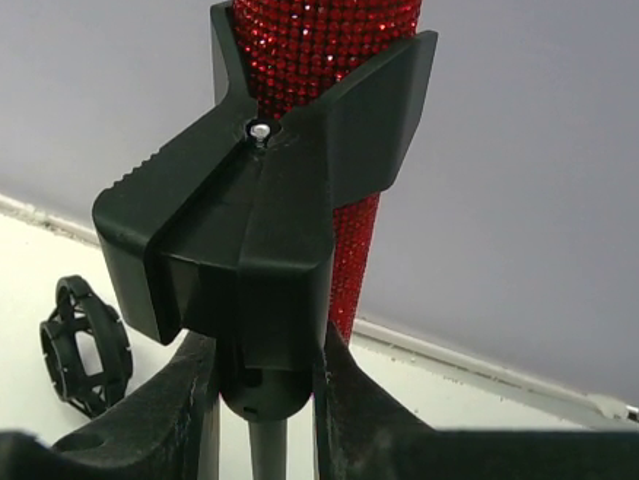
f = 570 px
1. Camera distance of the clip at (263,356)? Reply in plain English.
That's 9 centimetres.
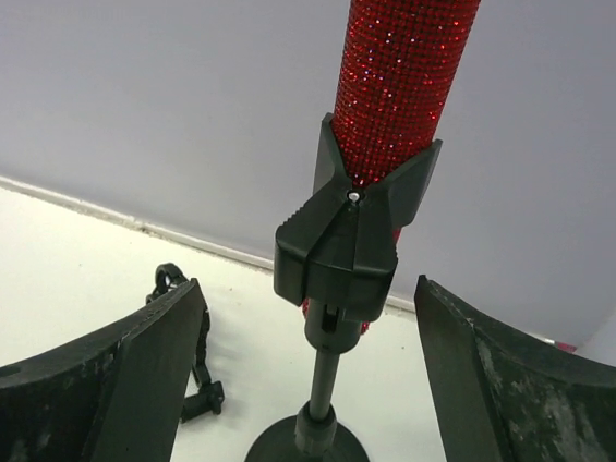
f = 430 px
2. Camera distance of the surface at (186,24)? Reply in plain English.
That's 36 centimetres.
